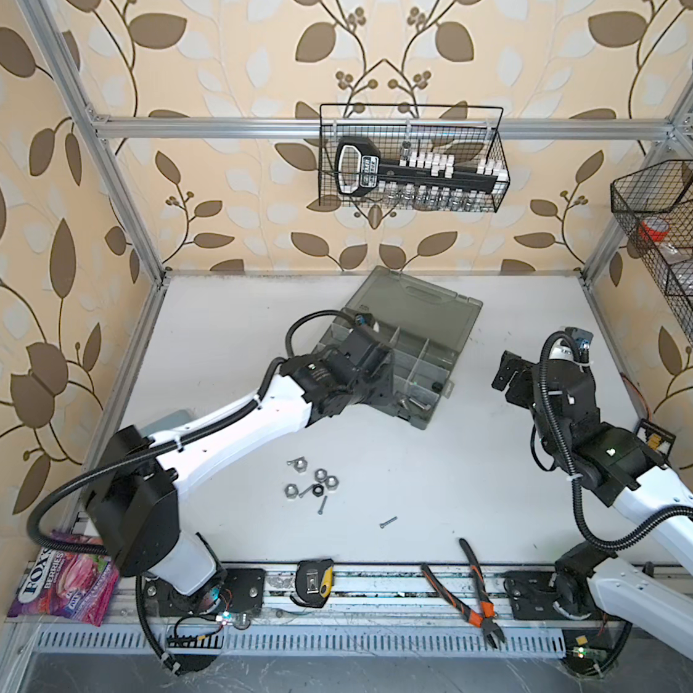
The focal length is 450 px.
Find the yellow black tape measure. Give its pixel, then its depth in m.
(311, 574), 0.745 m
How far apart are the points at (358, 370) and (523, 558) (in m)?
0.504
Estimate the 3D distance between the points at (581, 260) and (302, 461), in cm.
91.5
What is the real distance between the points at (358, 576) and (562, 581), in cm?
32.2
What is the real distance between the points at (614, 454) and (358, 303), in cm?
70.5
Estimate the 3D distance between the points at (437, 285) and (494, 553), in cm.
64.1
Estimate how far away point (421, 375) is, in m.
1.021
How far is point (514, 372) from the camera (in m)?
0.700
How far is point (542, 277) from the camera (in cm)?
122.0
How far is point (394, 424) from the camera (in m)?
0.952
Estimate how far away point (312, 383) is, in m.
0.568
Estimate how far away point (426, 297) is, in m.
1.180
